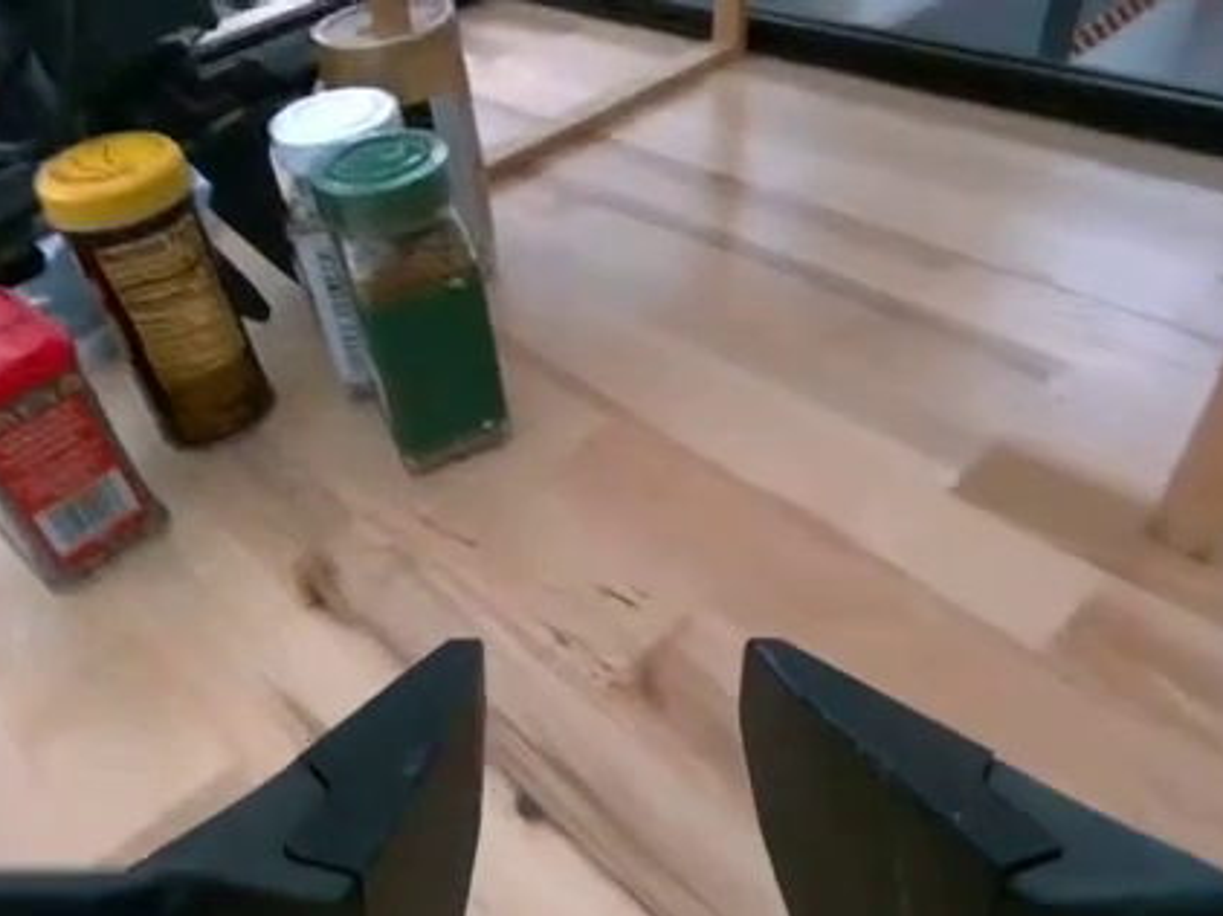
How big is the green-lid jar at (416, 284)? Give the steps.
True span ~ 10.9 cm
Opposite edges: (369, 136), (469, 451)
Span in the image = sqrt((469 - 369)**2 + (451 - 136)**2) = 330 px
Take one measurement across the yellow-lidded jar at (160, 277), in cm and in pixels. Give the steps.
True span ~ 11.1 cm
Opposite edges: (92, 140), (237, 430)
Span in the image = sqrt((237 - 92)**2 + (430 - 140)**2) = 324 px
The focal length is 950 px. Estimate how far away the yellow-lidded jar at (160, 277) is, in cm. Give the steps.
Depth = focal length * true span / span in the image = 950 * 11.1 / 324 = 32.5 cm
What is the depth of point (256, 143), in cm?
42.3
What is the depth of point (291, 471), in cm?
35.2
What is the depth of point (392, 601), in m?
0.300
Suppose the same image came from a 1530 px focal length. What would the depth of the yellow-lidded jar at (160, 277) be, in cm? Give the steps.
Depth = focal length * true span / span in the image = 1530 * 11.1 / 324 = 52.4 cm
